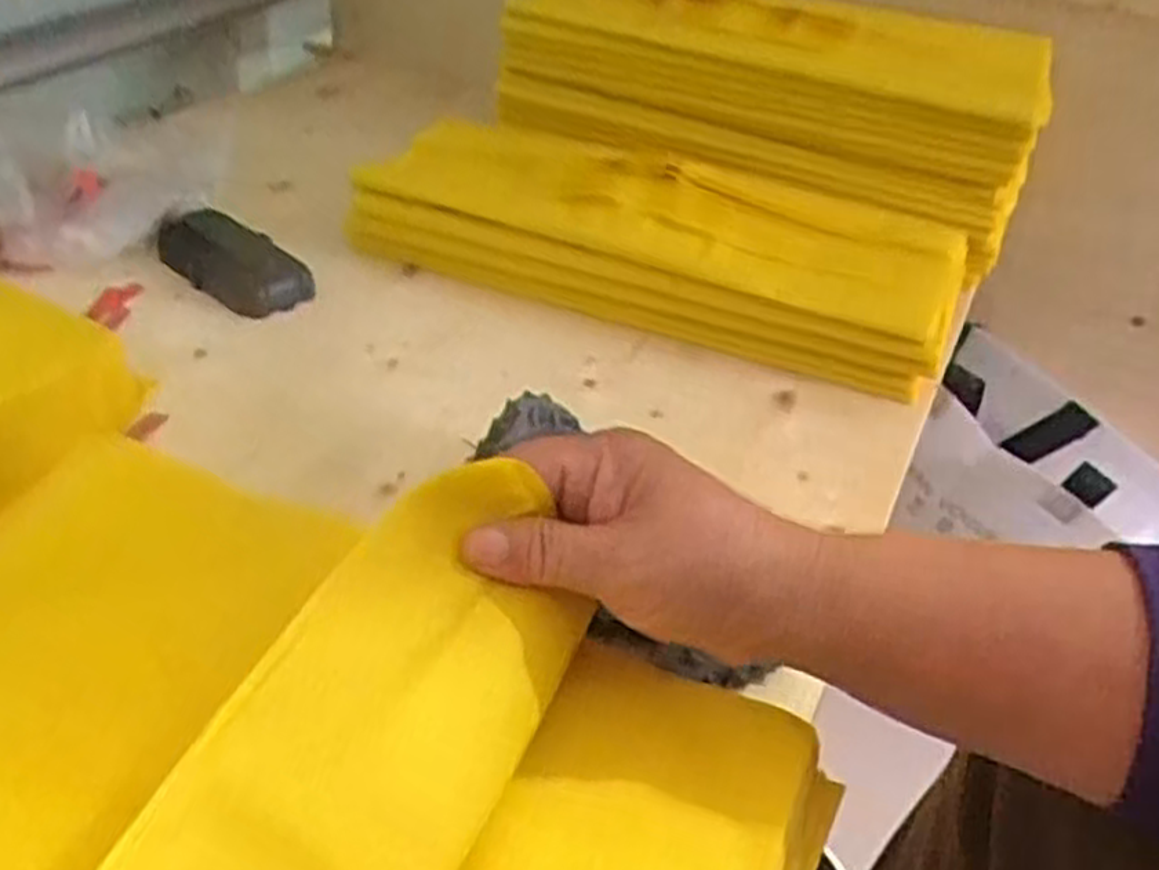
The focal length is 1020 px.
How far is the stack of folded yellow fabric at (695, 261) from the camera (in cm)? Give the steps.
Endpoints: (359, 169), (950, 328)
Real size ≈ 39.4 cm
Size in the image = √((950 − 359)² + (328 − 169)²) = 612 px
Distance from the camera = focal length × real size ÷ size in the image = 1020 × 39.4 ÷ 612 = 65.7 cm
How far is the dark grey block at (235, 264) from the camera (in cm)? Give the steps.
Endpoints: (166, 219), (300, 305)
Real size ≈ 9.8 cm
Size in the image = √((300 − 166)² + (305 − 219)²) = 159 px
Distance from the camera = focal length × real size ÷ size in the image = 1020 × 9.8 ÷ 159 = 62.9 cm
